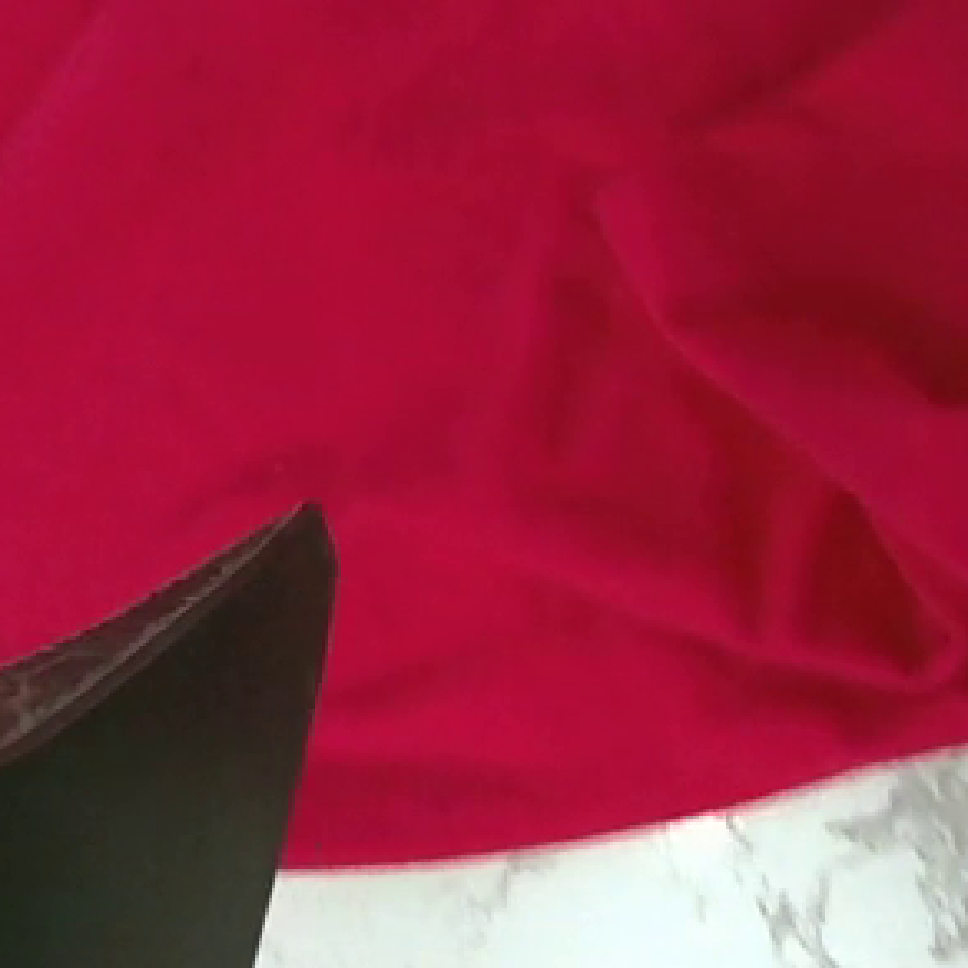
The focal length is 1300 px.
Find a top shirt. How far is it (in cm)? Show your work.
Location: (578, 180)
Opposite edges: (52, 80), (805, 780)
Apparent size = sqrt((805 - 52)^2 + (780 - 80)^2) = 1028 px
Real size: about 22.5 cm
Distance = focal length * real size / apparent size = 1300 * 22.5 / 1028 = 28.5 cm
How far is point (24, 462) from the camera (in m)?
0.31
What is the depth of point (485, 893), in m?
0.30
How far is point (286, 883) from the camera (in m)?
0.32
